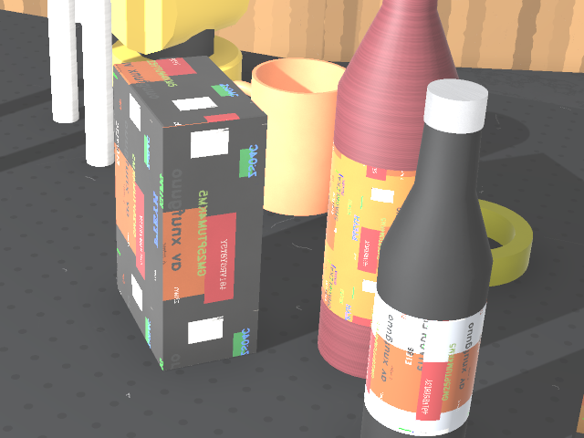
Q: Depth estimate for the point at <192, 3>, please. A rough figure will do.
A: 43 inches
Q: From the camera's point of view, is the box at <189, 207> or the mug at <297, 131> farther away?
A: The mug
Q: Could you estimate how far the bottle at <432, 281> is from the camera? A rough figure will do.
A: 22 inches
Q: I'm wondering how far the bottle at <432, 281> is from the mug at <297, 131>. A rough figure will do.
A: 13 inches
